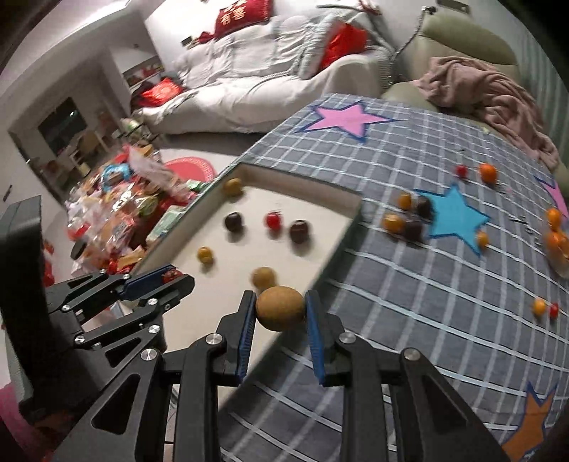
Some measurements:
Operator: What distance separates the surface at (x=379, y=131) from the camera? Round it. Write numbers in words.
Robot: Fifteen inches.
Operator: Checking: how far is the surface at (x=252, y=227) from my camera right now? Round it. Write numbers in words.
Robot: Eleven inches.
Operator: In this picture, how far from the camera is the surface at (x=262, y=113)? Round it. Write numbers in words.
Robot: Forty-four inches.
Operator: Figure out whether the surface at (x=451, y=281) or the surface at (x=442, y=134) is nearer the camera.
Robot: The surface at (x=451, y=281).
